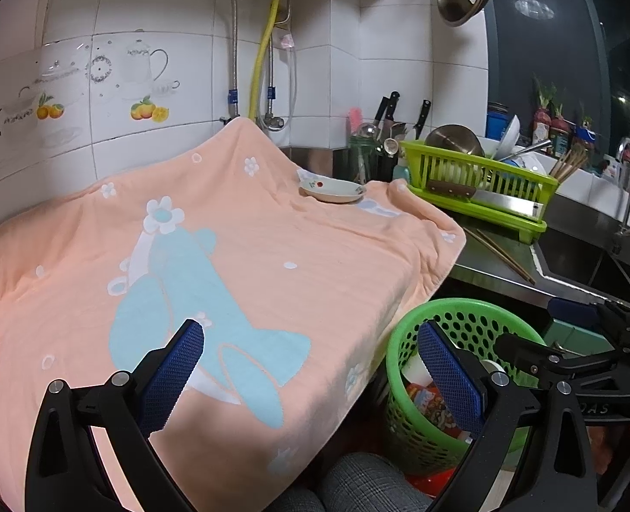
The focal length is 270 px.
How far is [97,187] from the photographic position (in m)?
0.394

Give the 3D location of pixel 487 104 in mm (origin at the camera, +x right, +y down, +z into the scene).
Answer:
(582, -501, 646)

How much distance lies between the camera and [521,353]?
0.375ft

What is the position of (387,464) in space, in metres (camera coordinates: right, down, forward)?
(0.094, 0.271, 0.258)

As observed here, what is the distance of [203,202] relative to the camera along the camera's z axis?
1.890 ft

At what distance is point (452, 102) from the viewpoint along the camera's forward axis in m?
0.707

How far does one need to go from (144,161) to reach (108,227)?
6.81 inches

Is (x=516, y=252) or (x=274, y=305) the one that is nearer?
(x=274, y=305)

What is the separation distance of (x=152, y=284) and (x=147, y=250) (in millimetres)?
128

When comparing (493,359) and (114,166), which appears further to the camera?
(114,166)

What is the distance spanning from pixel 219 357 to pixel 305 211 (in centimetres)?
40.6

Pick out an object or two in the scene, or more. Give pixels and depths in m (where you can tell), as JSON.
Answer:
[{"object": "small saucer", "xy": [332, 190]}, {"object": "peach towel", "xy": [231, 261], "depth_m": 0.414}, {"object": "basket", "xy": [472, 309], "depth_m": 0.380}]

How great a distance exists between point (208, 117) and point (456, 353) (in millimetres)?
715

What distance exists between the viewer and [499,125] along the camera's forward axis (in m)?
0.661

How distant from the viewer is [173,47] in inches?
16.22

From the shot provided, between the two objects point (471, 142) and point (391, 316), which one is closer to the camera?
point (391, 316)

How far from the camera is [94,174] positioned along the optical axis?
1.271 ft

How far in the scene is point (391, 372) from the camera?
0.905 feet
